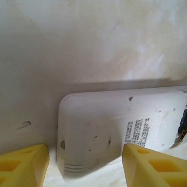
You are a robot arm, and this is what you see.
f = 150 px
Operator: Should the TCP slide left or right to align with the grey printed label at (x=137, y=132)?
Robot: From what I can see, right.
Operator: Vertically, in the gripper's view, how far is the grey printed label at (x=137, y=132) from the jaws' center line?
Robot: 0.3 inches up in the tool frame.
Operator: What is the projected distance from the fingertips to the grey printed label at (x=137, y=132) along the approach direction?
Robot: About 0.3 inches.
